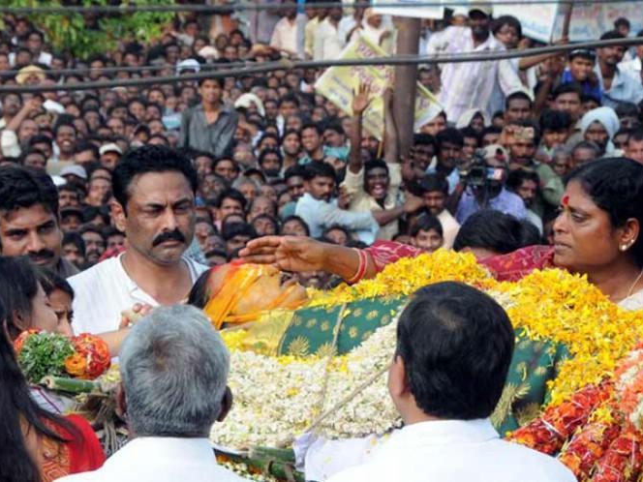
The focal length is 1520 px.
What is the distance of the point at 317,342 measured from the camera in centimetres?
539

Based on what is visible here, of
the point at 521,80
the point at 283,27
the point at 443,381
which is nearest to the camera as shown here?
the point at 443,381

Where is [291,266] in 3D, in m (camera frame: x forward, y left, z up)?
(5.50, 0.11, -0.09)

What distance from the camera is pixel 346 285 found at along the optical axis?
571cm

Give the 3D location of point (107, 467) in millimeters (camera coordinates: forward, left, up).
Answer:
(3202, 452, -478)

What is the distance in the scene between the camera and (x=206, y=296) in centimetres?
566

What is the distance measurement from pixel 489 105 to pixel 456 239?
27.4ft

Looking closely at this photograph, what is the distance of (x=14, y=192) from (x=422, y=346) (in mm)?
3440

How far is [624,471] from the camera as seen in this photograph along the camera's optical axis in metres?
4.39

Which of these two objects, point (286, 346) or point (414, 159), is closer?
point (286, 346)

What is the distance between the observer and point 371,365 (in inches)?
197

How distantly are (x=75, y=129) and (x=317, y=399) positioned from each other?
996 cm

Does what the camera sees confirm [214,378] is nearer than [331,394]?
Yes

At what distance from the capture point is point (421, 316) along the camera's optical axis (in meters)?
3.25

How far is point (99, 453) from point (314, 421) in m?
1.02

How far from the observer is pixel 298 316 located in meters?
5.49

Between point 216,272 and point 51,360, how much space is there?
1012 mm

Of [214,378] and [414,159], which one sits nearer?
[214,378]

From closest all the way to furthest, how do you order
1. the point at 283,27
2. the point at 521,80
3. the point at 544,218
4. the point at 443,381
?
the point at 443,381 < the point at 544,218 < the point at 521,80 < the point at 283,27

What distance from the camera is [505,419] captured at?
4.78 metres

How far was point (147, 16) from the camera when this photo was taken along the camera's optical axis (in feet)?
63.6

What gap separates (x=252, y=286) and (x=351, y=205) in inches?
256

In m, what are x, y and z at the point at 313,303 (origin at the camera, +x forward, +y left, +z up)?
(5.60, 0.03, -0.23)
